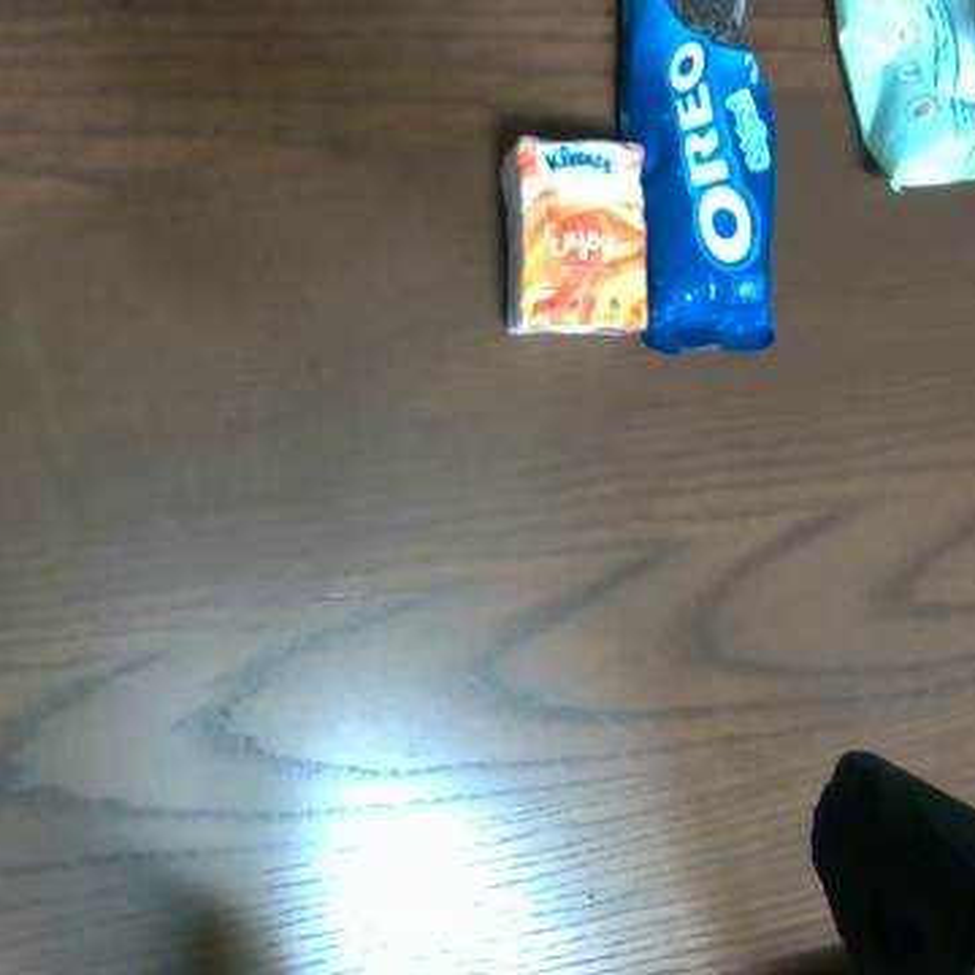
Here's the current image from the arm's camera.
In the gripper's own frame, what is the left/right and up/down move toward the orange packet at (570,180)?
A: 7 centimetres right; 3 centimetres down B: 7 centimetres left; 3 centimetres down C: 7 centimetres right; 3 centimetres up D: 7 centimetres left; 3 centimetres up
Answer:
C
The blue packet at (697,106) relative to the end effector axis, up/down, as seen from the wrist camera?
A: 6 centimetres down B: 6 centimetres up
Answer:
B
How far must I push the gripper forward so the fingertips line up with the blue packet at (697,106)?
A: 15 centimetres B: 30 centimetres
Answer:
B
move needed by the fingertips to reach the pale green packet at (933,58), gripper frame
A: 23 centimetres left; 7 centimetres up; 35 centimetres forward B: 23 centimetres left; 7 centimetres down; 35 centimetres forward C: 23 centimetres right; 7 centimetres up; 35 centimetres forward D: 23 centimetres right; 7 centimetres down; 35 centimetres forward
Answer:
C
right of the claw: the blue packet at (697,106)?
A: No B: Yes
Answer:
B
